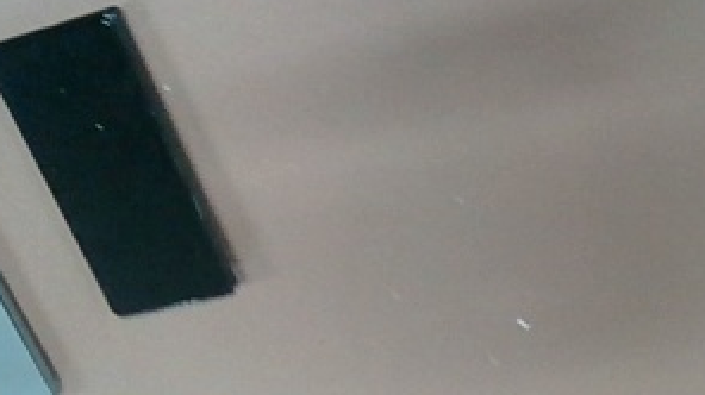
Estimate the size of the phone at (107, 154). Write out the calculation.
Actual size ≈ 15.9 cm
Opposite edges: (49, 27), (176, 304)
Size in the image = √((176 - 49)² + (304 - 27)²) = 305 px
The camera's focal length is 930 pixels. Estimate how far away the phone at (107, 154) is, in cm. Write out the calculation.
Distance from the camera = focal length × actual size / size in the image = 930 × 15.9 / 305 = 48.5 cm
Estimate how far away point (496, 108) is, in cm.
44.3
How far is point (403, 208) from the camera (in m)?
0.47
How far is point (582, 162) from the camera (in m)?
0.45
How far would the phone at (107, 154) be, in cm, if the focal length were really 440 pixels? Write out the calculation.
Distance from the camera = focal length × actual size / size in the image = 440 × 15.9 / 305 = 22.9 cm
